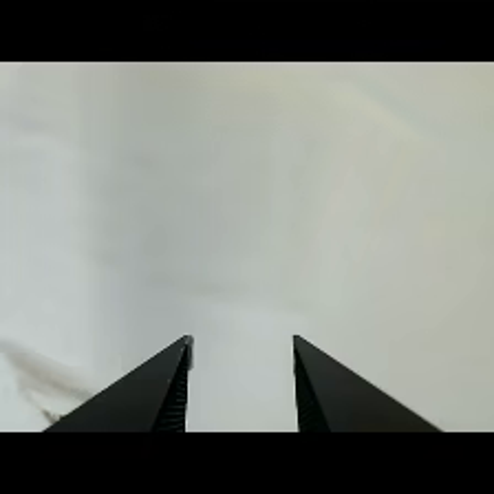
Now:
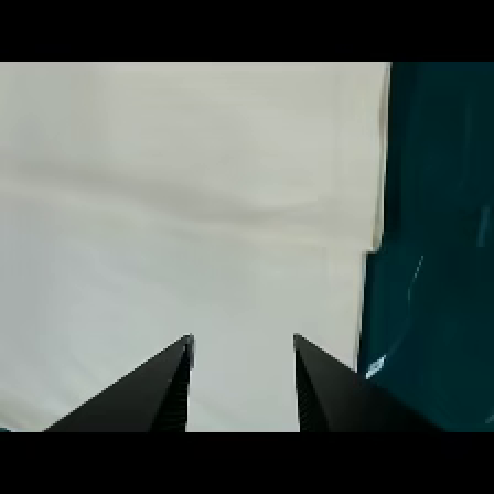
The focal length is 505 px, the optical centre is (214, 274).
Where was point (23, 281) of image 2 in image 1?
[164, 320]
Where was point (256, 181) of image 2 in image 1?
[433, 283]
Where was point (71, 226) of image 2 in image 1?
[223, 281]
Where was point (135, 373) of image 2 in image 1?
on the gripper
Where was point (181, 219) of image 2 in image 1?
[340, 301]
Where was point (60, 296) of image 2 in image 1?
[198, 343]
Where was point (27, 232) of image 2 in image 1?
[178, 277]
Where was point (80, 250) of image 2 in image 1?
[227, 305]
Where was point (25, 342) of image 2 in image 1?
hidden
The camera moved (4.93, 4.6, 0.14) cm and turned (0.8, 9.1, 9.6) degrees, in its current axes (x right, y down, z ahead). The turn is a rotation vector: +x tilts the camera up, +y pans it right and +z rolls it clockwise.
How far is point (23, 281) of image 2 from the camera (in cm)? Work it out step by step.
Same point in image 1: (164, 320)
Lens distortion: small
Corrected for the turn = (164, 320) rotated by (-0.8, -9.1, -9.6) degrees = (91, 343)
Shift in x = 91 - 23 = 68 px
Pixels from centre = 91 - 214 = -123 px
Depth = (focal length × move right - pixels from centre × move ahead) / shift = (505 × 4.93 - (-123) × 0.14) / 68 = (2489.65 - (-17.22)) / 68 = 2506.87 / 68 = 36.9 cm
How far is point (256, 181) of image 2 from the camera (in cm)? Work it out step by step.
Same point in image 1: (433, 283)
Lens distortion: small
Corrected for the turn = (433, 283) rotated by (-0.8, -9.1, -9.6) degrees = (343, 261)
Shift in x = 343 - 256 = 87 px
Pixels from centre = 343 - 214 = 129 px
Depth = (focal length × move right - pixels from centre × move ahead) / shift = (505 × 4.93 - 129 × 0.14) / 87 = (2489.65 - 18.06) / 87 = 2471.59 / 87 = 28.4 cm
